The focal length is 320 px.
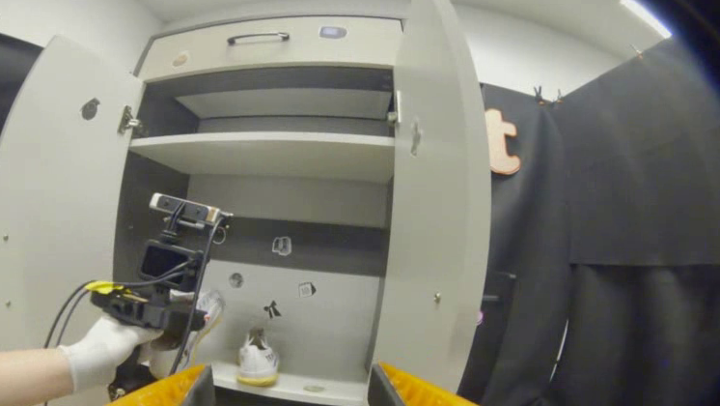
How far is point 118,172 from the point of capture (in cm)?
41.9

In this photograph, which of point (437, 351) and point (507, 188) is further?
point (507, 188)

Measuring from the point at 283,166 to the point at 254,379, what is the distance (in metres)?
0.467

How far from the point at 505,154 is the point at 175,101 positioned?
1056mm

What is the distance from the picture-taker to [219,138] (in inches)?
18.10

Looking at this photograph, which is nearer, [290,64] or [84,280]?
[84,280]

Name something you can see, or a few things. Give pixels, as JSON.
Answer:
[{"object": "white wall", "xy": [57, 1]}]

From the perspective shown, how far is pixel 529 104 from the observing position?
110.5cm

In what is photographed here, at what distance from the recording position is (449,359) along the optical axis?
157 mm

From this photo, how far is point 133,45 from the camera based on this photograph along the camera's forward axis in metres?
0.455

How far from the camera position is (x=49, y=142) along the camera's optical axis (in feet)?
0.837

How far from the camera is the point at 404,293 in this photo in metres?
0.305

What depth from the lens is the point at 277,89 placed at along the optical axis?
573 millimetres

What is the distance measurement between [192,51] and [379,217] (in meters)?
0.563

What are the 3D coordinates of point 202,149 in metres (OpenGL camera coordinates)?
(-0.276, 0.119, -0.500)

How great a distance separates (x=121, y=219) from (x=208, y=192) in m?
0.283

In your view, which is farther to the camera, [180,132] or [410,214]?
[180,132]

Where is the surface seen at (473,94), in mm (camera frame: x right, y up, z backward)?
(78, 82, -184)
